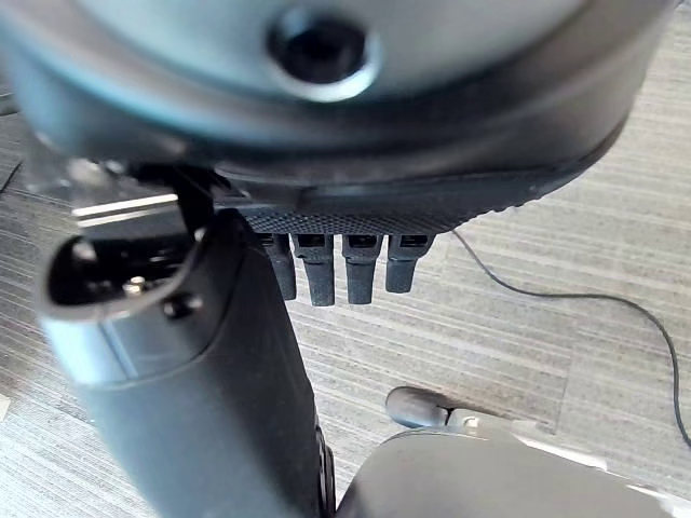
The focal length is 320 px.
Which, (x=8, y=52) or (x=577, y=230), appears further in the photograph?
(x=577, y=230)

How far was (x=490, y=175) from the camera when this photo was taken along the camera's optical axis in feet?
0.198

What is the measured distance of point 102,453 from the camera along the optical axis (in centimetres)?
78.9

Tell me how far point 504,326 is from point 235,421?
0.627 metres

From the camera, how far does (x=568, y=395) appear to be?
56.0 cm

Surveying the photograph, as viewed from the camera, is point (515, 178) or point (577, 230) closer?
point (515, 178)

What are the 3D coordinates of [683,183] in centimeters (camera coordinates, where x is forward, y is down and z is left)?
(57.1, -15.6, -60.2)

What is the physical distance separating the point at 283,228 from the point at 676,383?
731 mm

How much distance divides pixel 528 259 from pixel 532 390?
0.232 m

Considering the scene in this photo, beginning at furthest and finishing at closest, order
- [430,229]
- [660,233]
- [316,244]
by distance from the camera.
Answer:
1. [660,233]
2. [316,244]
3. [430,229]

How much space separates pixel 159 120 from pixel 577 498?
197 mm

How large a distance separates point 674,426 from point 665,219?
0.346m

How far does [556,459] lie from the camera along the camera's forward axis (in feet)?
0.523

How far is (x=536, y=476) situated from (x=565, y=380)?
0.520 meters

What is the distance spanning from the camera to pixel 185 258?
0.052m

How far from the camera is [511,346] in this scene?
58.8cm

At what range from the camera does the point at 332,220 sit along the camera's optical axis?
81 mm

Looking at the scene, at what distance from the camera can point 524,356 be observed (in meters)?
0.581

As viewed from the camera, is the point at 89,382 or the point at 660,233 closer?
the point at 89,382

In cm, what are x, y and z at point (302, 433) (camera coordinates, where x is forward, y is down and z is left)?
(6.9, 3.4, 0.9)

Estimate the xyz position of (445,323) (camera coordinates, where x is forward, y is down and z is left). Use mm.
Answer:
(620, 98, -192)

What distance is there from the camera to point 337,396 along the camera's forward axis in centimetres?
66.0

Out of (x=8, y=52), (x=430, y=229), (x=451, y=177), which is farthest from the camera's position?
(x=430, y=229)
